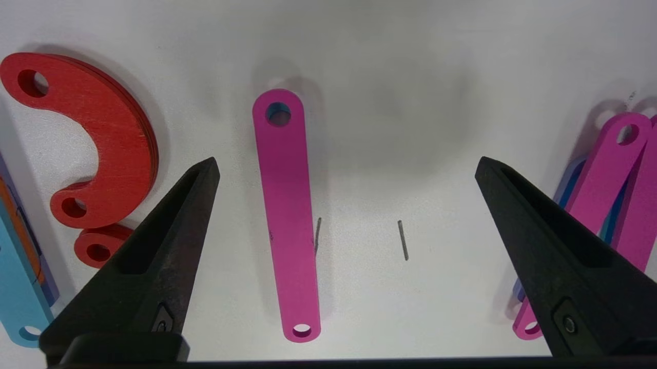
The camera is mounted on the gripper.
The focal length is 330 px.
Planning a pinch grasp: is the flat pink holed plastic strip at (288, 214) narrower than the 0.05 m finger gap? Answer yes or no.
yes
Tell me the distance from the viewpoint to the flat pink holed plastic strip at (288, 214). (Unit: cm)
Roughly 14.5 cm from the viewpoint.
